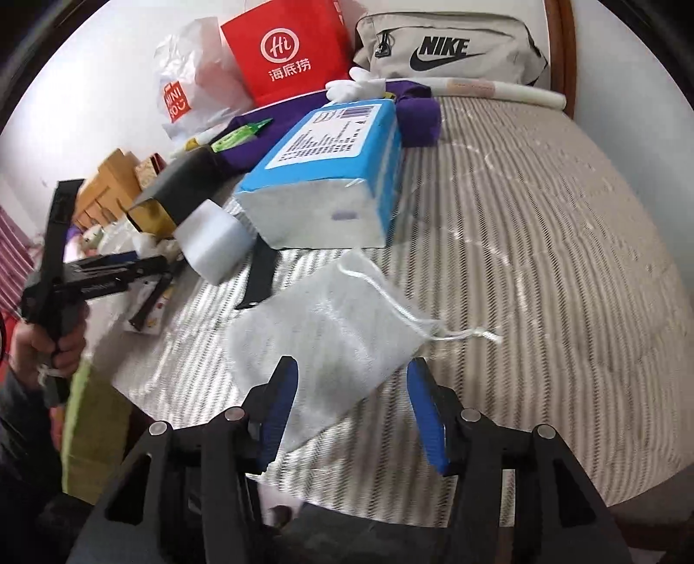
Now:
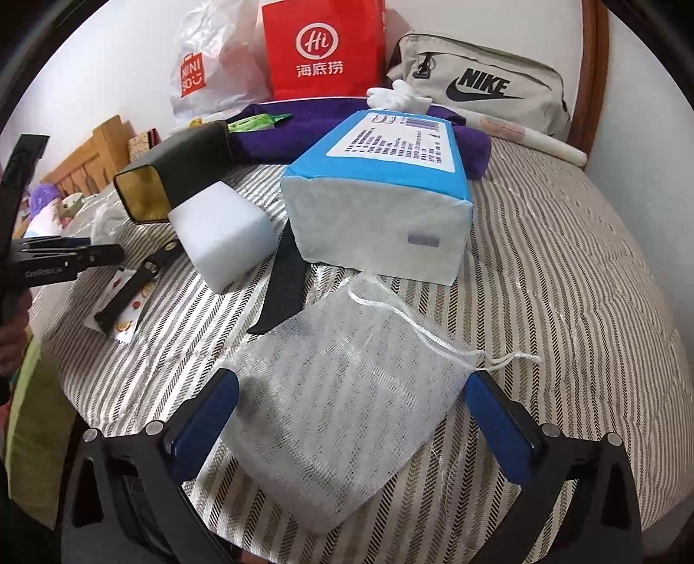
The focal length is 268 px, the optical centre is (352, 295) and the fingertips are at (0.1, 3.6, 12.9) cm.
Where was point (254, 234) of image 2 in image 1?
[232, 238]
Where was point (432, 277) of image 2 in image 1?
[366, 243]
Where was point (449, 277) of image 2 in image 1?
[379, 240]
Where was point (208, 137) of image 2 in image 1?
[197, 162]
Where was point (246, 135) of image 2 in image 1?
[229, 151]
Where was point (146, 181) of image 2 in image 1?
[153, 210]
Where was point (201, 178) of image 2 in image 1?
[197, 197]
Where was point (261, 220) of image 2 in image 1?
[235, 226]
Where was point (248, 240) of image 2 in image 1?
[229, 243]
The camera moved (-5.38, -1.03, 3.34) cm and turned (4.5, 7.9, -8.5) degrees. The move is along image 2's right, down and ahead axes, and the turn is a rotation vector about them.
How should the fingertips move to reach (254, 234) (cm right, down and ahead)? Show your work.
Same point in image 1: (232, 238)
Lens distortion: too large to triangulate
Estimated depth ≈ 14.0 cm
Right of the camera ≈ -5.5 cm
Down from the camera ≈ -3.4 cm
From the fingertips = (right, down, depth) − fingertips = (-5.5, -3.4, 14.0) − (0.1, 3.6, 12.9) = (-5.6, -7.0, 1.1) cm
Is that point where the fingertips would close? no
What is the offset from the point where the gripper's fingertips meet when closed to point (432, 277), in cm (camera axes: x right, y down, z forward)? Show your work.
Same point in image 1: (366, 243)
Lens distortion: small
With the camera's turn undone = (366, 243) rotated by (-4.5, -7.9, 8.5) degrees = (335, 264)
Disparity in x = 335 − 432 = -97 px
Pixels from centre = 335 − 352 = -17 px
Depth = (focal length × move right − pixels from centre × move ahead) ÷ disparity = (268 × (-5.38) − (-17) × 3.34) ÷ (-97) = (-1441.84 − (-56.78)) ÷ (-97) = -1385.06 ÷ (-97) = 14.3 cm
Right of the camera ≈ 4.4 cm
Down from the camera ≈ -1.0 cm
From the fingertips = (right, down, depth) − fingertips = (4.4, -1.0, 14.3) − (0.1, 3.6, 12.9) = (4.3, -4.6, 1.4) cm
Is that point where the fingertips would close? no
